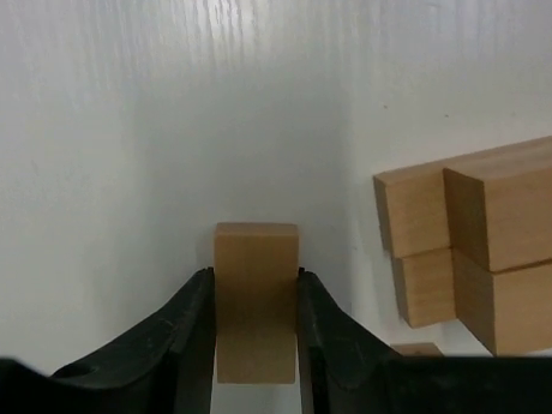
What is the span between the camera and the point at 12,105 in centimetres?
13.4

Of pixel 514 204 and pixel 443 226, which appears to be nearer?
pixel 514 204

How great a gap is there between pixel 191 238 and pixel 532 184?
3.80 inches

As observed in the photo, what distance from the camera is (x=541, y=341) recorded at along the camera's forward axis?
124 mm

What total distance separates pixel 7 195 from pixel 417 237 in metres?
0.123

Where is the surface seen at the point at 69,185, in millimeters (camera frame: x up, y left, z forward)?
(6, 62, 141)

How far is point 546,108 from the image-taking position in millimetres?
147

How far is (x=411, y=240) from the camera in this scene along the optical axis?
141mm

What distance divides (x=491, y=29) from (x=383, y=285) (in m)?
0.085

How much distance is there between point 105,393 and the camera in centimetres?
4.7

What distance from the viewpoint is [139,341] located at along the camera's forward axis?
89mm

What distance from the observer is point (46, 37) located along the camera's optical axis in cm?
13.1

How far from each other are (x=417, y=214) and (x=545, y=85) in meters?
0.058

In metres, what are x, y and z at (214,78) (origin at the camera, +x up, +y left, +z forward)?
(0.037, 0.018, 0.137)

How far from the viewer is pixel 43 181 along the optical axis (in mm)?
140

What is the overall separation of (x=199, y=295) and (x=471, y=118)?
0.322 ft

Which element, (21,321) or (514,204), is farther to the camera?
(21,321)

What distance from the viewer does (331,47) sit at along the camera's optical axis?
0.138 meters

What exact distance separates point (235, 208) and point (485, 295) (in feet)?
0.249

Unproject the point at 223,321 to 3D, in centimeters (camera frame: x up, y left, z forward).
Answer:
(-3.5, 1.6, 14.2)
